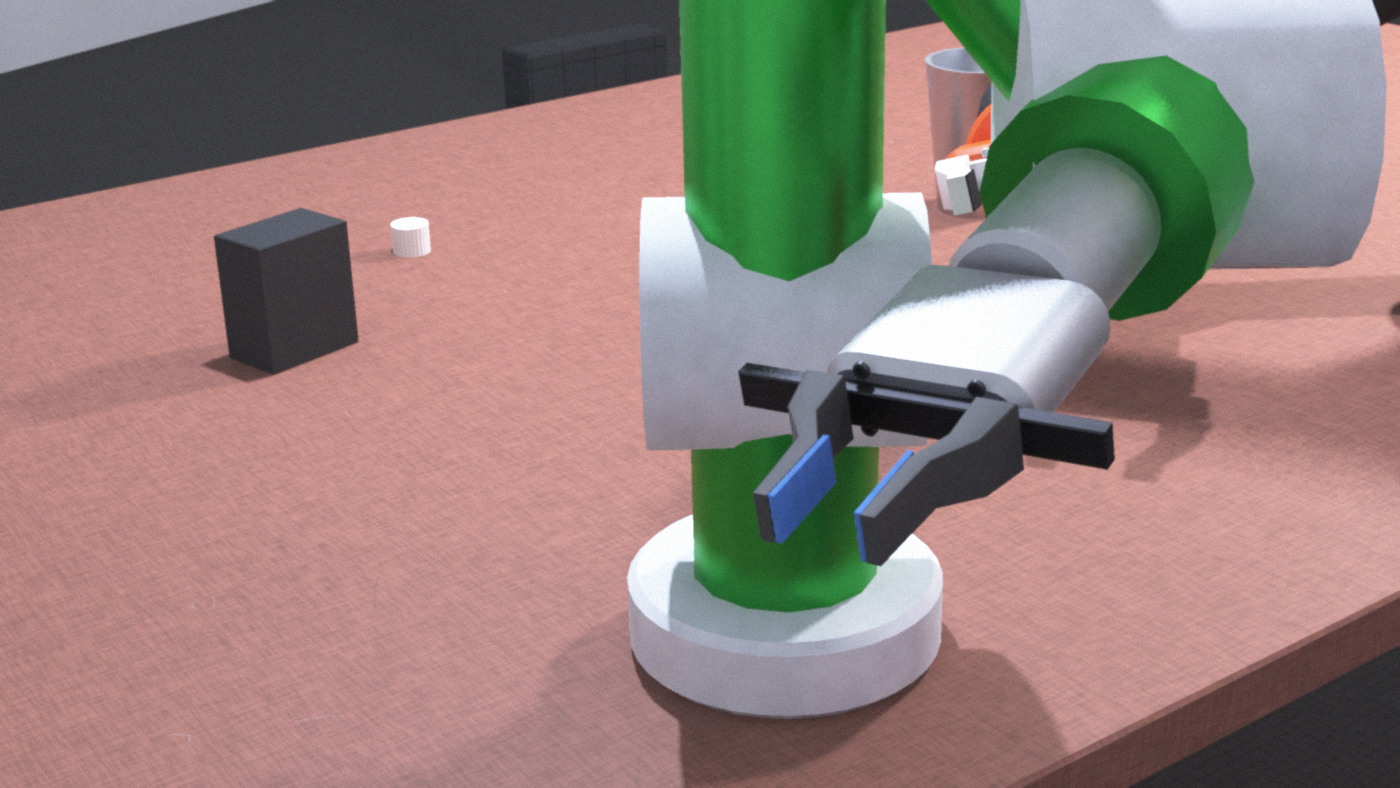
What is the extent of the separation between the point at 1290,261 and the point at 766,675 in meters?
0.26

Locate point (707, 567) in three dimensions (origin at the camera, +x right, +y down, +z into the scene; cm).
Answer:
(0.3, 7.1, 77.9)

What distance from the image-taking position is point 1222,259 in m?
0.63

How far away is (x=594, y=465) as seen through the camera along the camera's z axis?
97.6cm

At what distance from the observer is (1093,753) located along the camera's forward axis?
738 millimetres

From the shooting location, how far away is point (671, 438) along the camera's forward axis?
2.421 feet

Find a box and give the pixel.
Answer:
[286, 289]

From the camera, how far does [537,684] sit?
787 millimetres

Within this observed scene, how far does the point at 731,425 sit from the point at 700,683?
109mm

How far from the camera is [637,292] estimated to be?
120.5 centimetres

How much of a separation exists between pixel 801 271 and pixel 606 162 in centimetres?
77.4

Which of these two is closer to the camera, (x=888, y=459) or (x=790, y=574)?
(x=790, y=574)

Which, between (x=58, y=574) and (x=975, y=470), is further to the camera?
(x=58, y=574)

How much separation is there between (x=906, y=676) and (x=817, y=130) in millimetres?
227

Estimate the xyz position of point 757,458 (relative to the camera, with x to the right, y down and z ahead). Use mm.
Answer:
(22, 25, 742)

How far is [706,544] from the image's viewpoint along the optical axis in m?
0.78

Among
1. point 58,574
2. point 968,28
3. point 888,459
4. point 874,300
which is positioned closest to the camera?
point 968,28

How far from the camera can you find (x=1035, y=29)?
0.60 metres
